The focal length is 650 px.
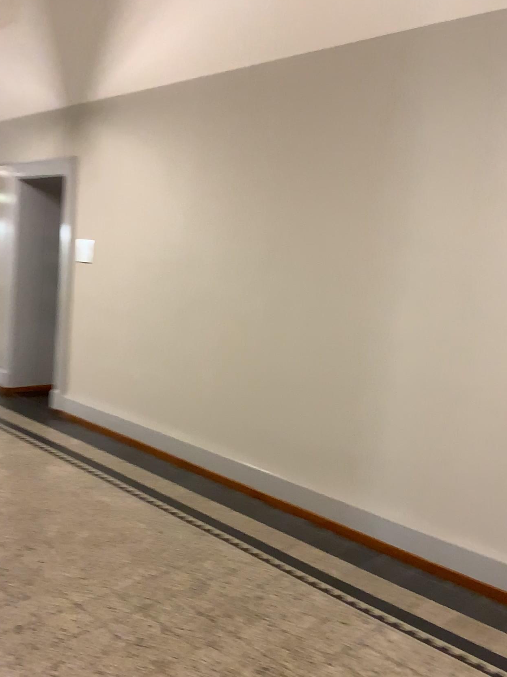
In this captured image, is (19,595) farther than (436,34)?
No

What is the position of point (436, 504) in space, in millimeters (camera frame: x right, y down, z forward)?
(1030, 932, 3665)

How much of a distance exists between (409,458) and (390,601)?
2.82 ft

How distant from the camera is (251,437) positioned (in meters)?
4.71

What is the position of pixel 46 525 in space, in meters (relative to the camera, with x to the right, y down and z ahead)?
(-1.19, 1.08, 3.74)

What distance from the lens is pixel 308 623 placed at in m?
2.96

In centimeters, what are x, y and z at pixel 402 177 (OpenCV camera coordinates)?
(87, -94, 378)

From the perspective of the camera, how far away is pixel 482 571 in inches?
136

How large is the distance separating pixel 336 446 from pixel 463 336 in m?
1.13

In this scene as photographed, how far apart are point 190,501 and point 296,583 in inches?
48.3

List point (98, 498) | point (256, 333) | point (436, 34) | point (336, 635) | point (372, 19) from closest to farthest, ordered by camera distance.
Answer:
1. point (336, 635)
2. point (436, 34)
3. point (372, 19)
4. point (98, 498)
5. point (256, 333)

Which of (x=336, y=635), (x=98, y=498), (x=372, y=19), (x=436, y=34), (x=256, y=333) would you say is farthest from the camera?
(x=256, y=333)

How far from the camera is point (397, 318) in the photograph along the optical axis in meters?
3.82

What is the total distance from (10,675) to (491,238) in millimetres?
2966

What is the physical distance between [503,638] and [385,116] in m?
2.85

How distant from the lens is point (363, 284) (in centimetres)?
399

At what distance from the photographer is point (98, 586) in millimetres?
3113

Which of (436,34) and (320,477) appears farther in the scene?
(320,477)

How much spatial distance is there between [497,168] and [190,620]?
8.80 ft

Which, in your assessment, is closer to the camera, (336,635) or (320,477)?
(336,635)

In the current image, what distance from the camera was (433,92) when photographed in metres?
3.64

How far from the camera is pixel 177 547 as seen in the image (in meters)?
3.61

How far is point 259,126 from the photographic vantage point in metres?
4.61
